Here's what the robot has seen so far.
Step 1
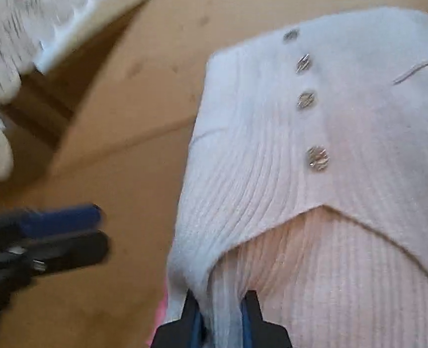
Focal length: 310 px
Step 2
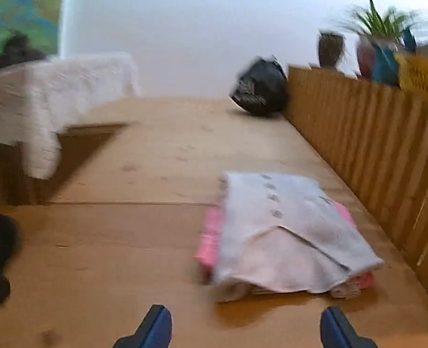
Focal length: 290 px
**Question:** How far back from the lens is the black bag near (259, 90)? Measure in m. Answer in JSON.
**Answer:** {"estimate_m": 1.285}

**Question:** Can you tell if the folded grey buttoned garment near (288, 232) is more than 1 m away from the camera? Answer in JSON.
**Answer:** {"estimate": false}

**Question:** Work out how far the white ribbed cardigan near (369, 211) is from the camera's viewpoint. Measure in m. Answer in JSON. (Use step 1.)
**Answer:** {"estimate_m": 0.127}

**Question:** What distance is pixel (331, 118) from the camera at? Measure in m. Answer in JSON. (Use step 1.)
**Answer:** {"estimate_m": 0.167}

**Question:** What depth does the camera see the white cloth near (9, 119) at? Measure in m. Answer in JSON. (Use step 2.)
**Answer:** {"estimate_m": 0.477}

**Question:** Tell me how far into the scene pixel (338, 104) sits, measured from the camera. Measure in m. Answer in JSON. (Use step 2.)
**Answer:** {"estimate_m": 0.776}

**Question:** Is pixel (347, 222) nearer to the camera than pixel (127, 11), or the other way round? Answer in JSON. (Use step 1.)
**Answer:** {"estimate": "pixel (347, 222)"}

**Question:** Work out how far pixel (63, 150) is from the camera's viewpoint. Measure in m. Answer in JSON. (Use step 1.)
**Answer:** {"estimate_m": 0.498}

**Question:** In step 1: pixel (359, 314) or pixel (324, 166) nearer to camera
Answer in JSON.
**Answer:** {"estimate": "pixel (359, 314)"}

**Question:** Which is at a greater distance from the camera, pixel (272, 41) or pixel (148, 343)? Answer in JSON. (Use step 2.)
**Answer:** {"estimate": "pixel (272, 41)"}

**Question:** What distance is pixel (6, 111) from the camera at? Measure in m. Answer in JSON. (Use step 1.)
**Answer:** {"estimate_m": 0.703}

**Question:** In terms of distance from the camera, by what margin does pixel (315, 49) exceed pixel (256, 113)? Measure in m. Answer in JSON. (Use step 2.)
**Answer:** {"estimate_m": 0.279}

